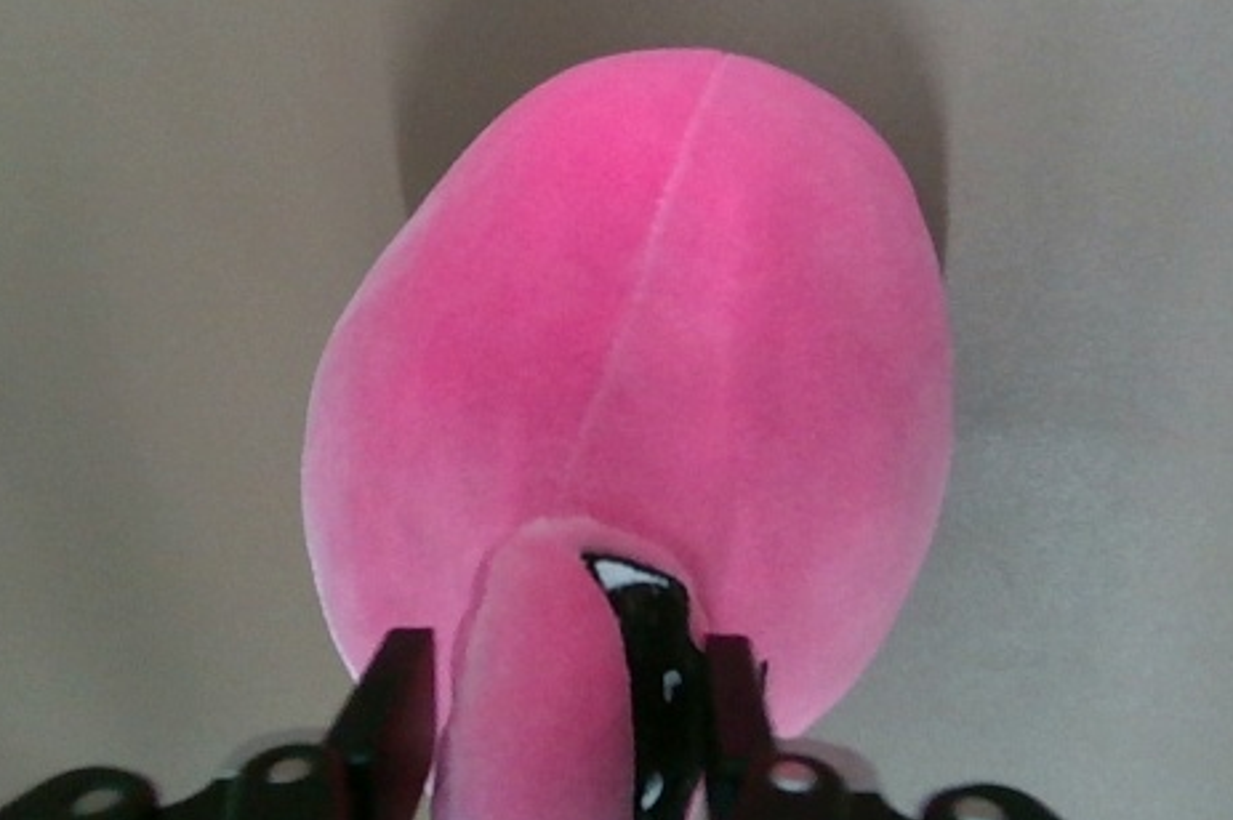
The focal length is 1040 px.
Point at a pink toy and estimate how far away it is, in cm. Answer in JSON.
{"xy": [640, 366], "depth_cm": 17.0}
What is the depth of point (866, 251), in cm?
20.5
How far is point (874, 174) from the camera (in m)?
0.216
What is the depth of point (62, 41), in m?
0.324
